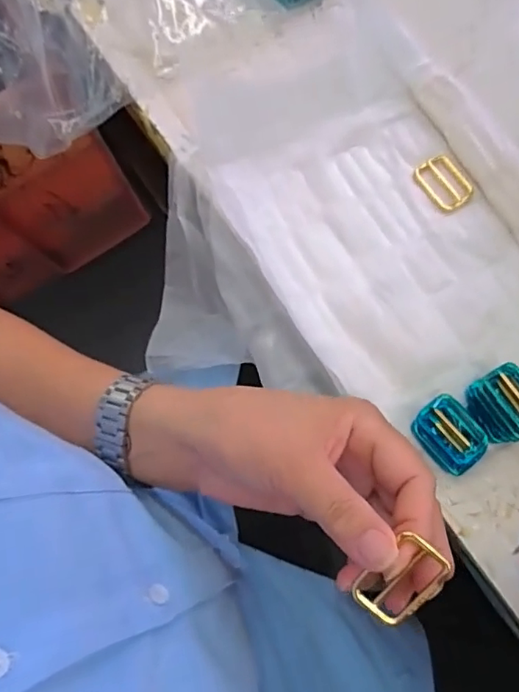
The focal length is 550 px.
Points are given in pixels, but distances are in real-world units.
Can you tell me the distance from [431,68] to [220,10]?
0.579ft

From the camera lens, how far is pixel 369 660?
42.9 centimetres

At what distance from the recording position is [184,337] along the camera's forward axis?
1.524ft

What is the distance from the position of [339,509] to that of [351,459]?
0.038 metres

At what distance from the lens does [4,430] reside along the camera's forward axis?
0.814 feet

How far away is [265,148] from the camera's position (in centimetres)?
42.7

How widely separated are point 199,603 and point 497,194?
0.344m

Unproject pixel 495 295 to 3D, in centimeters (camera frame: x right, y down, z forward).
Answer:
(17.3, -3.6, 38.2)

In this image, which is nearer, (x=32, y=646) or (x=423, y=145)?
(x=32, y=646)

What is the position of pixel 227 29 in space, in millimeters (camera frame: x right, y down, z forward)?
(-21, -256, 474)

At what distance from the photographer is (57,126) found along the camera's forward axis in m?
0.485

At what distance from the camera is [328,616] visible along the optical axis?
0.434 metres

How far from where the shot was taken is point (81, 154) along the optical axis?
3.447ft

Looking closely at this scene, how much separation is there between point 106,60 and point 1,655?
17.26 inches

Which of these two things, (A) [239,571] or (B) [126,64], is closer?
(A) [239,571]

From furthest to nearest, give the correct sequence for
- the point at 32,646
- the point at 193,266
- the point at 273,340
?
1. the point at 193,266
2. the point at 273,340
3. the point at 32,646

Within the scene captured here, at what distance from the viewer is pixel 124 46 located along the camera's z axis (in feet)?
1.583

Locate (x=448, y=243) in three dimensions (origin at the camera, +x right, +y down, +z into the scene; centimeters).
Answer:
(14.2, -7.4, 39.8)

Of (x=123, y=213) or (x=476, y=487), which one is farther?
(x=123, y=213)

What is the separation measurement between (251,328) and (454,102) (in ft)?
0.773

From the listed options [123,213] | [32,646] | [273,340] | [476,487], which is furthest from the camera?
[123,213]

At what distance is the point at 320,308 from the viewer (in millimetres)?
389

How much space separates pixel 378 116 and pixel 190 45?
6.37 inches
